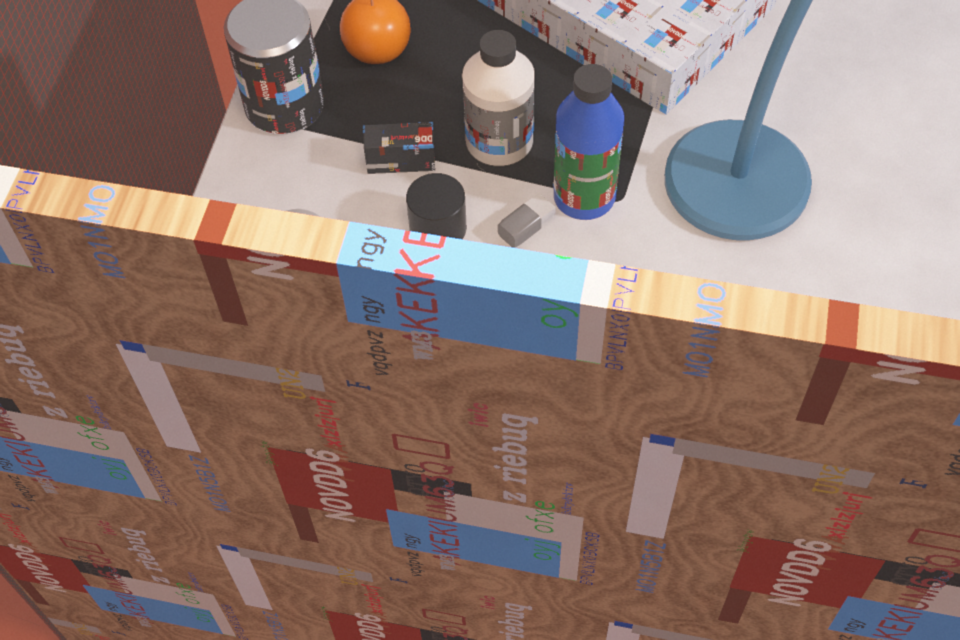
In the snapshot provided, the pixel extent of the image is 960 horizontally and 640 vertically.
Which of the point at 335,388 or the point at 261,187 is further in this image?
the point at 261,187

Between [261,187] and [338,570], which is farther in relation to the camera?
[261,187]

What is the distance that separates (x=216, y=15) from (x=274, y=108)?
4.388 ft

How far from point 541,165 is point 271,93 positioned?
0.246 m

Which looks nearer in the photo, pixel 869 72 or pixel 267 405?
pixel 267 405

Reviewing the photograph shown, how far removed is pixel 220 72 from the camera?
7.753 feet

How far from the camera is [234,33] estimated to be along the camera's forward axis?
1.137 m

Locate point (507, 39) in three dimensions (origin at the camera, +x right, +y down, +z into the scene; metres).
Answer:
(0.023, -0.232, 1.108)

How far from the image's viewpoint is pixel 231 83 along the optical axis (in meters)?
2.349

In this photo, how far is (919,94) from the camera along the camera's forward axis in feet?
4.031

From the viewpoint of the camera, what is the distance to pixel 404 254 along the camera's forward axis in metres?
0.519

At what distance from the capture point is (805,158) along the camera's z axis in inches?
46.30

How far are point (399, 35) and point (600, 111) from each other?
25.6cm

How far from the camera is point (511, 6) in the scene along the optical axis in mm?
1270

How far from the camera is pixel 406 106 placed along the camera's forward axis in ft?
4.049

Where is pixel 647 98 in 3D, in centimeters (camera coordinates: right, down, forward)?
(15.3, -20.2, 122.3)

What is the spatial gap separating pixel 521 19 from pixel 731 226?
0.995 feet

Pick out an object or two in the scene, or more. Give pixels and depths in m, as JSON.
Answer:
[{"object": "box", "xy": [399, 148], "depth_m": 1.164}, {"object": "can", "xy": [275, 64], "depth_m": 1.137}]
